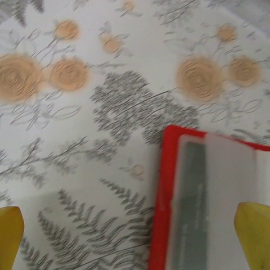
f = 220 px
my fingertips and the dark-banded card located at <192, 208>: how far apart?
[1] 0.078 m [2] 0.032 m [3] 0.122 m [4] 0.050 m
[1]
